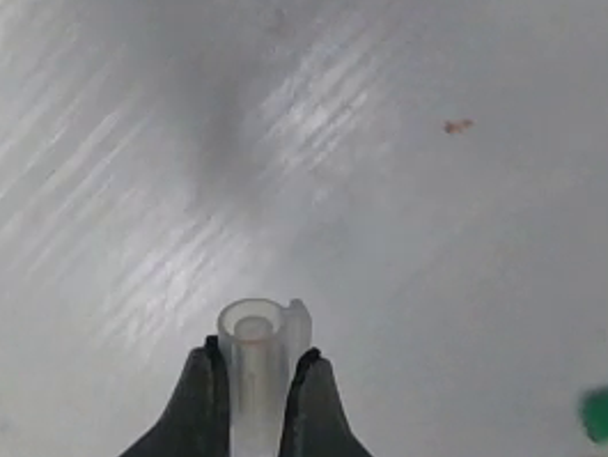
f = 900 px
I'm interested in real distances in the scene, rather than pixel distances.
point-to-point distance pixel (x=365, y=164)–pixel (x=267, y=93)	3 cm.
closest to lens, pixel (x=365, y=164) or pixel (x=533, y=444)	Pixel (x=365, y=164).
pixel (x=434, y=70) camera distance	19 cm.
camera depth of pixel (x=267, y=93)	19 cm.
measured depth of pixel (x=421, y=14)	18 cm.
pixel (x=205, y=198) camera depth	19 cm.
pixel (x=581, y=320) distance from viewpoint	22 cm.
